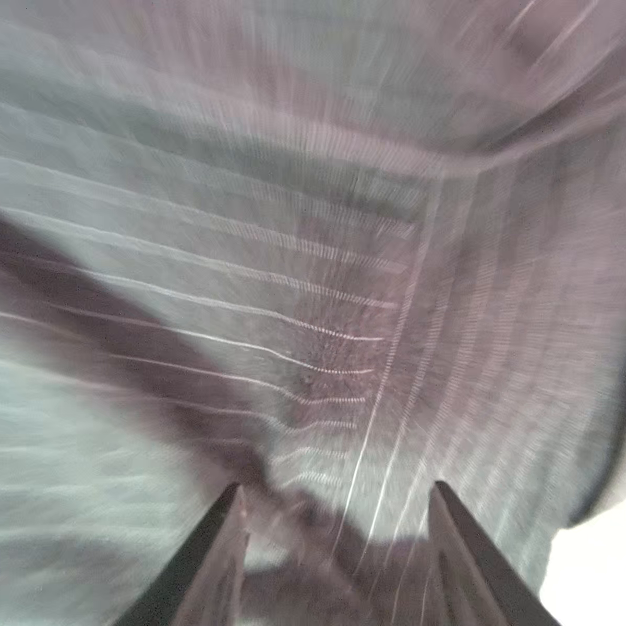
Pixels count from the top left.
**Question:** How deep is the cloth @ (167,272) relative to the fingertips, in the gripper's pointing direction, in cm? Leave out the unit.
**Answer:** 4.5

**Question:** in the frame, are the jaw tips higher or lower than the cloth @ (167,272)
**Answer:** lower

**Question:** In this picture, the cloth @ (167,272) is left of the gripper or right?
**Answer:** left

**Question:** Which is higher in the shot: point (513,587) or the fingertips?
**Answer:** the fingertips

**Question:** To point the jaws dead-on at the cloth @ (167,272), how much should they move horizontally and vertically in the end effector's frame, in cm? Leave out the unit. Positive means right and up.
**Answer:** -5.3, 4.5

